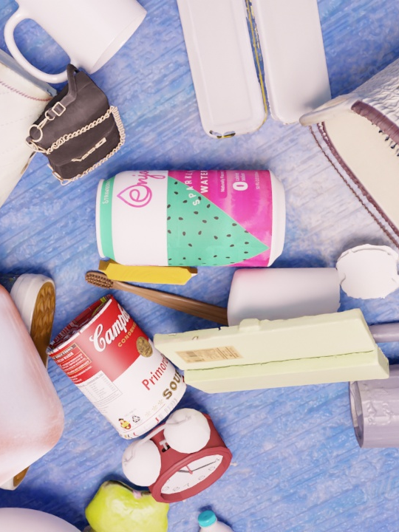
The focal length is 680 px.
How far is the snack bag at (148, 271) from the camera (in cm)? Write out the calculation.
Opposite edges: (98, 267), (195, 275)
True size across the line of sight: about 9.7 cm
Size in the image = sqrt((195 - 98)^2 + (275 - 267)^2) = 97 px
Distance = focal length * true size / size in the image = 680 * 9.7 / 97 = 68.0 cm
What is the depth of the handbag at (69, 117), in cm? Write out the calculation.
Opposite edges: (66, 71), (124, 140)
True size across the line of sight: about 8.0 cm
Size in the image = sqrt((124 - 66)^2 + (140 - 71)^2) = 90 px
Distance = focal length * true size / size in the image = 680 * 8.0 / 90 = 60.4 cm
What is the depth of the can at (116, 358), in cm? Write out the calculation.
Opposite edges: (74, 318), (163, 419)
True size across the line of sight: about 13.3 cm
Size in the image = sqrt((163 - 74)^2 + (419 - 318)^2) = 135 px
Distance = focal length * true size / size in the image = 680 * 13.3 / 135 = 67.0 cm
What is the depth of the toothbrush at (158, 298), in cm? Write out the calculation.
Opposite edges: (85, 274), (227, 317)
True size across the line of sight: about 15.0 cm
Size in the image = sqrt((227 - 85)^2 + (317 - 274)^2) = 148 px
Distance = focal length * true size / size in the image = 680 * 15.0 / 148 = 68.9 cm
